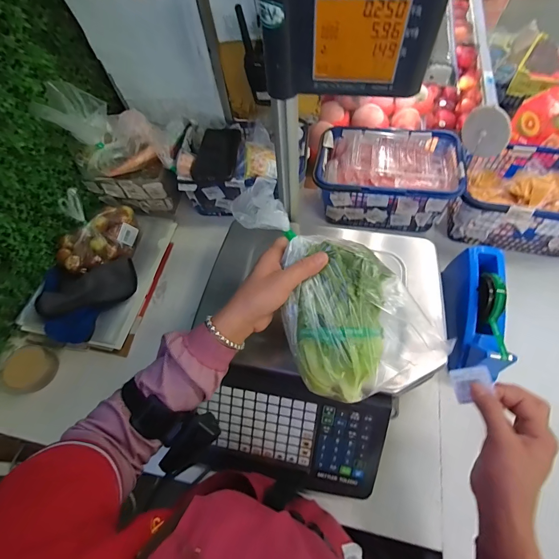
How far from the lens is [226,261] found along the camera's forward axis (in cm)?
52.4

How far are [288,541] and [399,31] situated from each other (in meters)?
0.462

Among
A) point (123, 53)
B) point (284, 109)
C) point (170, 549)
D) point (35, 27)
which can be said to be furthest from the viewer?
point (123, 53)

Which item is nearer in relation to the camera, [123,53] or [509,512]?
[509,512]

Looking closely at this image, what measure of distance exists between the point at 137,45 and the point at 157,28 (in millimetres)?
60

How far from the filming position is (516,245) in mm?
645

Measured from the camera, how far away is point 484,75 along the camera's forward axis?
1456 mm

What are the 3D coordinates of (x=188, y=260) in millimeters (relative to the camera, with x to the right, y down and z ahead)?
(-199, -41, 698)

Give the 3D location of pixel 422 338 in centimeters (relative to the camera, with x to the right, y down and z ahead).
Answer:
(16.7, 6.9, 37.1)

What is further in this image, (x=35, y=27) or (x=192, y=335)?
(x=35, y=27)

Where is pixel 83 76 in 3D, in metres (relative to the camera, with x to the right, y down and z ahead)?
(-0.407, -0.421, 0.664)

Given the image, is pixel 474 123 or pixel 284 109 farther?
pixel 474 123

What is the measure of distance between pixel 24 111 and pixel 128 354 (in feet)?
1.516

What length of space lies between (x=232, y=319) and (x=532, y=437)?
32.0 centimetres

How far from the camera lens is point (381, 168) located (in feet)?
2.100

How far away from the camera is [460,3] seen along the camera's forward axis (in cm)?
162.2

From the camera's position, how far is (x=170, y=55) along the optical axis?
60.5 cm

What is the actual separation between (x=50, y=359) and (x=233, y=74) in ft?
2.147

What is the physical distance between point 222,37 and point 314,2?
0.369m

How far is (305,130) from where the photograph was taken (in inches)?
26.80

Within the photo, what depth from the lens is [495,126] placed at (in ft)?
1.786

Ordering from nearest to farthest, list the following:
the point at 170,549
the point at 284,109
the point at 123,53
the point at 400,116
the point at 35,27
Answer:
the point at 170,549 < the point at 284,109 < the point at 35,27 < the point at 123,53 < the point at 400,116

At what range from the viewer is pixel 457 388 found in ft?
1.191
